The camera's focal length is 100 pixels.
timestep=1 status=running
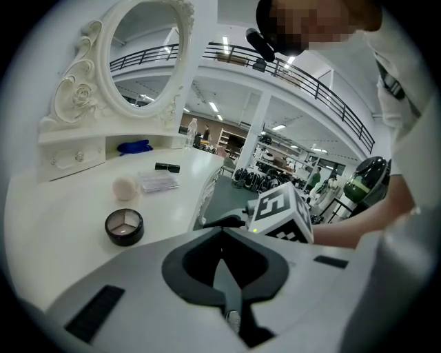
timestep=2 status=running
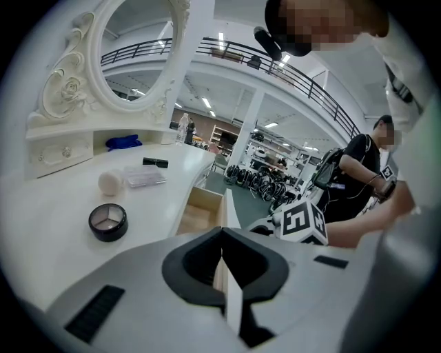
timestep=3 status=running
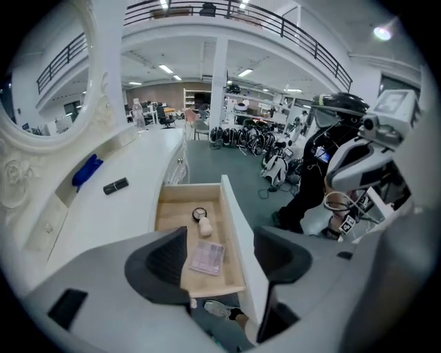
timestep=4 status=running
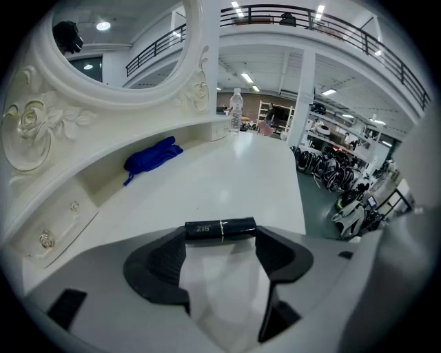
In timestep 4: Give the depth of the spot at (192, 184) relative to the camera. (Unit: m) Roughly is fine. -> Roughly 0.2 m
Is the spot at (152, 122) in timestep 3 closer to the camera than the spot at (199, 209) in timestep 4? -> Nope
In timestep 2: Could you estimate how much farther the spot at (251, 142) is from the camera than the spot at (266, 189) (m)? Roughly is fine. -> Roughly 0.4 m
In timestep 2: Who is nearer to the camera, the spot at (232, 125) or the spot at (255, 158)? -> The spot at (255, 158)
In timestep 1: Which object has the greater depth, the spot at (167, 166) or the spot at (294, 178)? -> The spot at (294, 178)
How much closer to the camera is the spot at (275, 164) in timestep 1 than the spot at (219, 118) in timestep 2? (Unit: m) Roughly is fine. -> 2.0 m
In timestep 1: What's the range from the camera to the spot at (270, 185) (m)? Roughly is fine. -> Roughly 2.4 m
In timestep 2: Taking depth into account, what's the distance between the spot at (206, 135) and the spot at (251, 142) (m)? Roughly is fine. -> Roughly 2.9 m
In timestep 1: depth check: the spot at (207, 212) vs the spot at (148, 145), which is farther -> The spot at (207, 212)
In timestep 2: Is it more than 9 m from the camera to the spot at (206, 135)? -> Nope
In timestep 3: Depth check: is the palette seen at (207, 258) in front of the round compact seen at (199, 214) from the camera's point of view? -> Yep
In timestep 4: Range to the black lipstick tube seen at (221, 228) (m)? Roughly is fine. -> Roughly 0.1 m
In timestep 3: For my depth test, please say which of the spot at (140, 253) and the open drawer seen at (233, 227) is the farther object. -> The open drawer seen at (233, 227)
